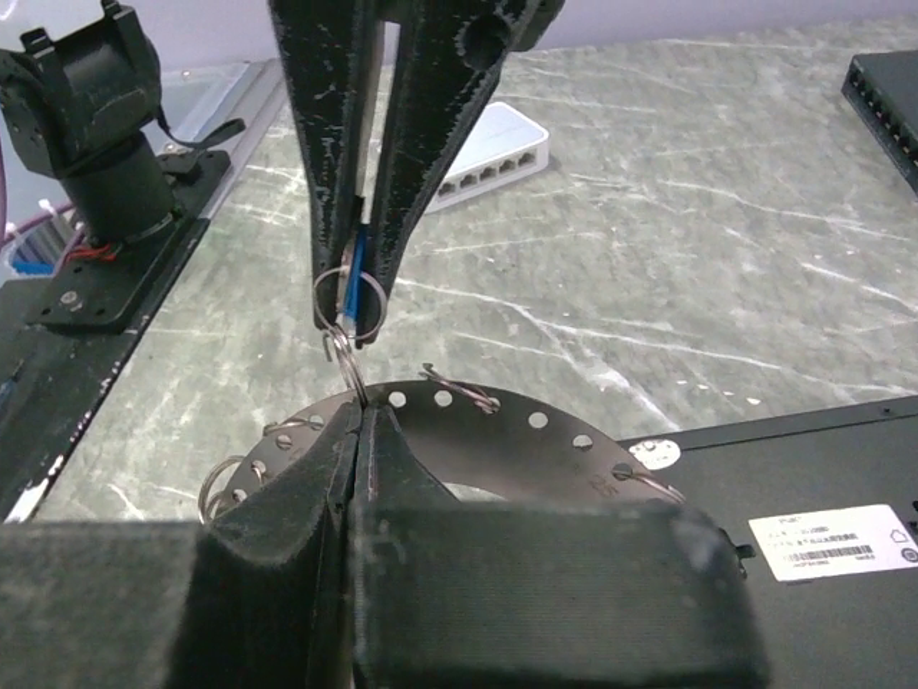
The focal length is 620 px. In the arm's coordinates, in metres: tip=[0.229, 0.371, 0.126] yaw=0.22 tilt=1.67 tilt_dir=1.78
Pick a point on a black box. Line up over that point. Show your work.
Black box: at (914, 92)
Going straight down, the gripper lands at: (422, 616)
Gap right in the image: about 0.312 m
Gap up in the image: about 0.281 m
Image right, in the arm's axes = (cos(yaw), sin(yaw)) = (cos(0.22), sin(0.22)) = (0.976, 0.218)
Image up, in the arm's axes = (-sin(yaw), cos(yaw)) = (-0.218, 0.976)
Move = gap right * image right + gap up * image up = 0.312 * (0.976, 0.218) + 0.281 * (-0.218, 0.976) = (0.243, 0.342) m
Goal = tip + move = (0.229, 0.371) + (0.243, 0.342) = (0.472, 0.713) m
Distance to move = sqrt(0.243^2 + 0.342^2) = 0.420 m
Lined up before the move (within 0.02 m)? 0.420 >= 0.02, so no
